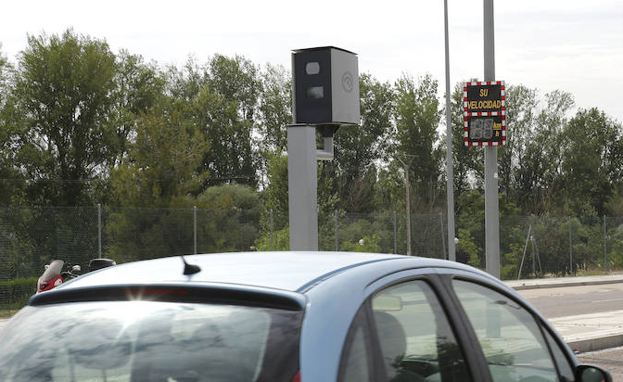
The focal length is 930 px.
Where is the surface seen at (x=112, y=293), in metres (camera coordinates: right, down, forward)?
(-0.63, 0.32, 2.95)

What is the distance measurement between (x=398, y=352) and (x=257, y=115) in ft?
247

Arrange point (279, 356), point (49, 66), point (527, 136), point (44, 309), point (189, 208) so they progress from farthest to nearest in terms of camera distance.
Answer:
point (527, 136) → point (49, 66) → point (189, 208) → point (44, 309) → point (279, 356)

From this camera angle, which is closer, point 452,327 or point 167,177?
point 452,327

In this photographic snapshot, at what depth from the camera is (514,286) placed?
3378 cm

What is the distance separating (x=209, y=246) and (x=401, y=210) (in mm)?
39465

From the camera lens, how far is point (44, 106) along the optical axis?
57.3m

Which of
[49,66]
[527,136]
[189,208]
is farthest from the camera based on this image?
[527,136]

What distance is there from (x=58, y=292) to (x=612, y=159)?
79.0 m

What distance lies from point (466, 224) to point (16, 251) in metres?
22.3

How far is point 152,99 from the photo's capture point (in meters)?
63.0

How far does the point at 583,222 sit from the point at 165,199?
2164 cm

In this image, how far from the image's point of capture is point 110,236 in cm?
2503

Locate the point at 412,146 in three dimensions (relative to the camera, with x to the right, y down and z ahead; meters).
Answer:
(7.54, -3.30, 69.16)

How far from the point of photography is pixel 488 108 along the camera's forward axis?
12768 millimetres

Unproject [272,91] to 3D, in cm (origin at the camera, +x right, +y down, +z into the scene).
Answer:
(-327, -830, 7726)

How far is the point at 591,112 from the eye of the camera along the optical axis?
75.8 metres

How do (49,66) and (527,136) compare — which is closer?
(49,66)

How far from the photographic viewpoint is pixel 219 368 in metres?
2.61

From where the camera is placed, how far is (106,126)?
57.6 m

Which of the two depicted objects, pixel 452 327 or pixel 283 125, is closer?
pixel 452 327

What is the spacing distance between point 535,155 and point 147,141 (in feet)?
150

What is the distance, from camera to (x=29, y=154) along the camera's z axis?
55623mm
